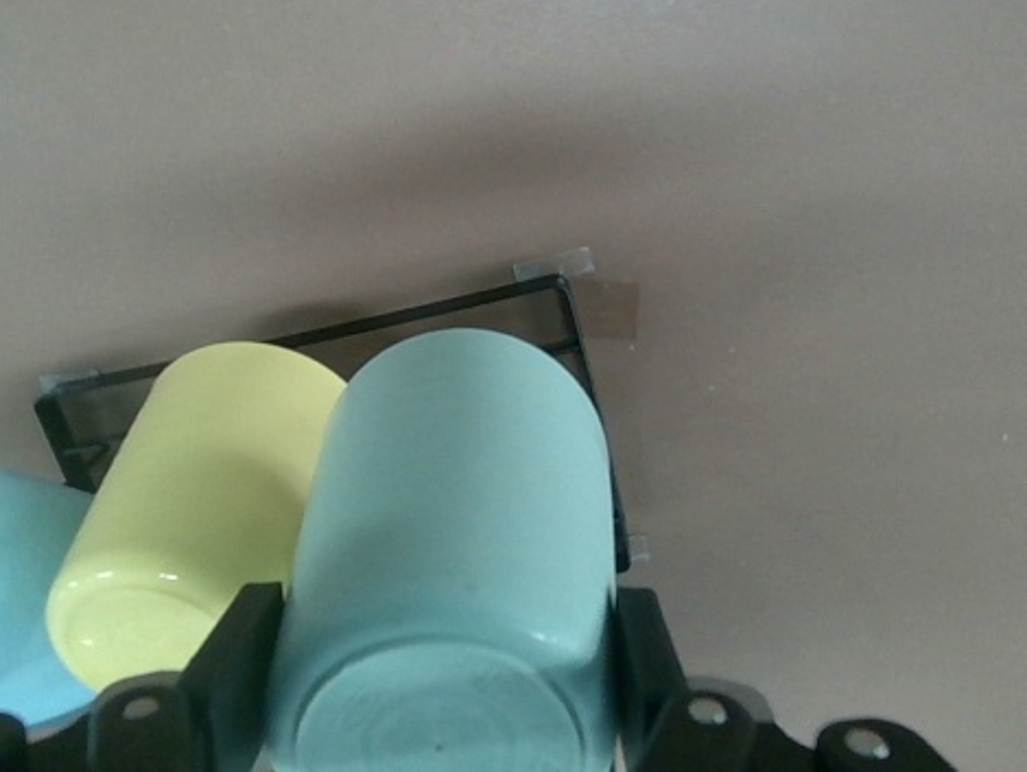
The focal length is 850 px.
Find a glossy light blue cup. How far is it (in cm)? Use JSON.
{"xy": [444, 694], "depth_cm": 12.5}
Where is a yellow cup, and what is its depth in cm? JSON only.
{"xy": [195, 512], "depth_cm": 20.0}
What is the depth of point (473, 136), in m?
0.314
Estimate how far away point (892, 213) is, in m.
0.315
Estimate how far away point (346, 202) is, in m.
0.325
